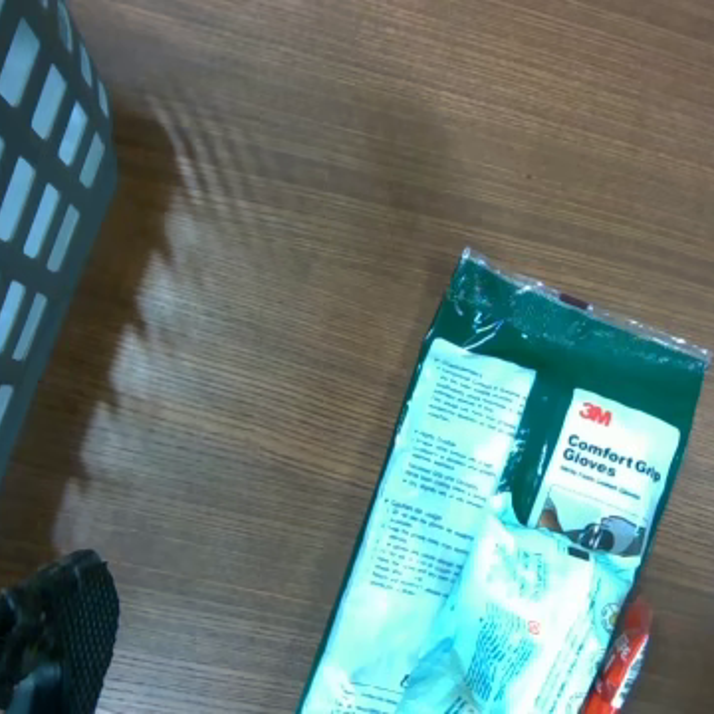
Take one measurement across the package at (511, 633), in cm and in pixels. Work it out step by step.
Real size: about 6.8 cm
Edges: (444, 603), (596, 672)
Apparent size = sqrt((596 - 444)^2 + (672 - 603)^2) = 167 px
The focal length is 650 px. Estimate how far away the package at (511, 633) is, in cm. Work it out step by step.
Depth = focal length * real size / apparent size = 650 * 6.8 / 167 = 26.5 cm
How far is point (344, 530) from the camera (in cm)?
29.8
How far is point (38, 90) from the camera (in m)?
0.20
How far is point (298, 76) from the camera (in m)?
0.32
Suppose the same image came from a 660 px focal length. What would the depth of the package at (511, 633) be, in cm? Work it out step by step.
Depth = focal length * real size / apparent size = 660 * 6.8 / 167 = 26.9 cm
